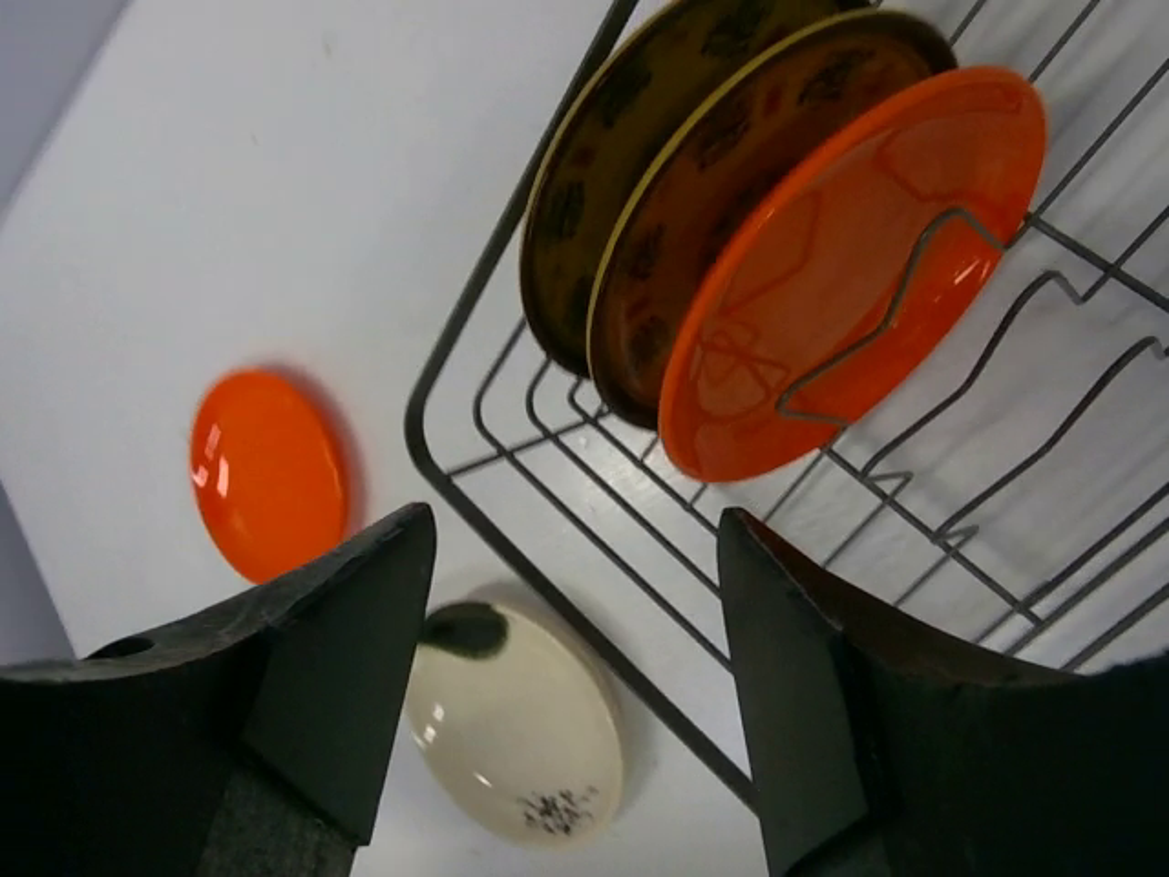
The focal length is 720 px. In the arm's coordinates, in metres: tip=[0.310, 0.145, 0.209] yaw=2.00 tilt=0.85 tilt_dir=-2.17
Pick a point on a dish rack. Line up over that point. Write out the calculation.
Dish rack: at (996, 501)
Spot straight below the gripper: (767, 436)
Error right in the image ≈ 0.072 m
Error up in the image ≈ -0.030 m
Image right, in the arm's axes = (cos(yaw), sin(yaw)) = (cos(2.00), sin(2.00)) = (-0.416, 0.909)
Image up, in the arm's axes = (-sin(yaw), cos(yaw)) = (-0.909, -0.416)
Move = error right * image right + error up * image up = 0.072 * (-0.416, 0.909) + (-0.030) * (-0.909, -0.416) = (-0.003, 0.078) m
Goal = tip + move = (0.310, 0.145) + (-0.003, 0.078) = (0.307, 0.223) m
Length of the move = sqrt((-0.003)^2 + 0.078^2) = 0.078 m
Already lined up (within 0.02 m)? 0.078 >= 0.02, so no
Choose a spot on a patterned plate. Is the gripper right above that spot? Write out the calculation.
Patterned plate: at (853, 59)
Spot straight below the gripper: (767, 436)
Error right in the image ≈ 0.030 m
Error up in the image ≈ 0.115 m
Image right, in the arm's axes = (cos(yaw), sin(yaw)) = (cos(2.00), sin(2.00)) = (-0.416, 0.909)
Image up, in the arm's axes = (-sin(yaw), cos(yaw)) = (-0.909, -0.416)
Move = error right * image right + error up * image up = 0.030 * (-0.416, 0.909) + 0.115 * (-0.909, -0.416) = (-0.117, -0.021) m
Goal = tip + move = (0.310, 0.145) + (-0.117, -0.021) = (0.193, 0.124) m
Length of the move = sqrt((-0.117)^2 + (-0.021)^2) = 0.119 m
Lined up (within 0.02 m)? 0.119 >= 0.02, so no
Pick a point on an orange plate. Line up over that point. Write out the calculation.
Orange plate: at (983, 145)
Spot straight below the gripper: (767, 436)
Error right in the image ≈ 0.063 m
Error up in the image ≈ 0.091 m
Image right, in the arm's axes = (cos(yaw), sin(yaw)) = (cos(2.00), sin(2.00)) = (-0.416, 0.909)
Image up, in the arm's axes = (-sin(yaw), cos(yaw)) = (-0.909, -0.416)
Move = error right * image right + error up * image up = 0.063 * (-0.416, 0.909) + 0.091 * (-0.909, -0.416) = (-0.109, 0.019) m
Goal = tip + move = (0.310, 0.145) + (-0.109, 0.019) = (0.201, 0.164) m
Length of the move = sqrt((-0.109)^2 + 0.019^2) = 0.111 m
Already lined up (within 0.02 m)? 0.111 >= 0.02, so no
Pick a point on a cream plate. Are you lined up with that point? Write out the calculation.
Cream plate: at (514, 729)
Spot straight below the gripper: (767, 436)
Error right in the image ≈ -0.160 m
Error up in the image ≈ -0.195 m
Image right, in the arm's axes = (cos(yaw), sin(yaw)) = (cos(2.00), sin(2.00)) = (-0.416, 0.909)
Image up, in the arm's axes = (-sin(yaw), cos(yaw)) = (-0.909, -0.416)
Move = error right * image right + error up * image up = -0.160 * (-0.416, 0.909) + (-0.195) * (-0.909, -0.416) = (0.244, -0.064) m
Goal = tip + move = (0.310, 0.145) + (0.244, -0.064) = (0.554, 0.081) m
Length of the move = sqrt(0.244^2 + (-0.064)^2) = 0.252 m
Lined up (within 0.02 m)? 0.252 >= 0.02, so no
